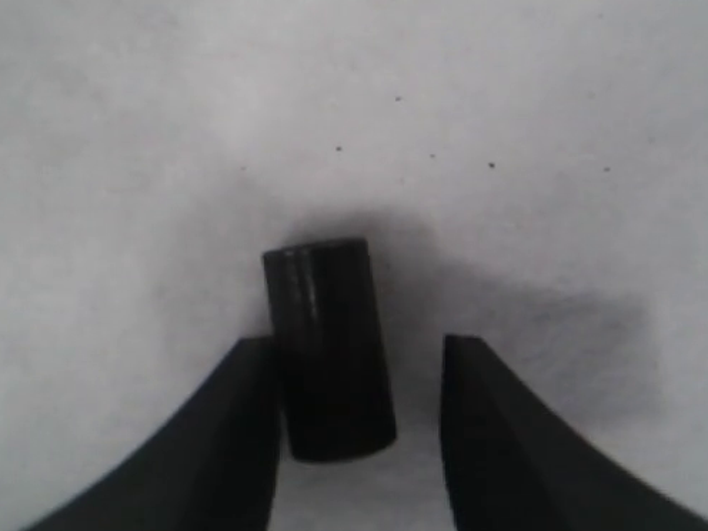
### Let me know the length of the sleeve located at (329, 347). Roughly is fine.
3 cm

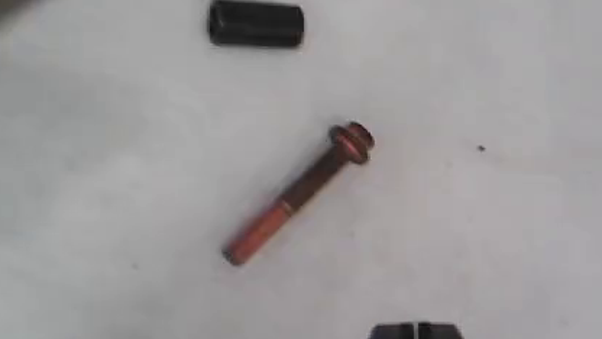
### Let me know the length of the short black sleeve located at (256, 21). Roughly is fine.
4 cm

